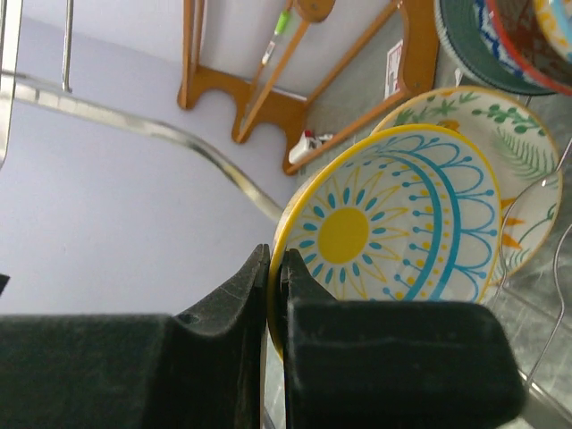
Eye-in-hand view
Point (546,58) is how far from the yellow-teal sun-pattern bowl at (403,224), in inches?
3.7 inches
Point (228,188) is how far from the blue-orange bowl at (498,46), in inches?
27.9 inches
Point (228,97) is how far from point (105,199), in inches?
14.1 inches
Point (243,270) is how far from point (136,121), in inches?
5.7 inches
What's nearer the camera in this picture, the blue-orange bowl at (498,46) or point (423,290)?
the blue-orange bowl at (498,46)
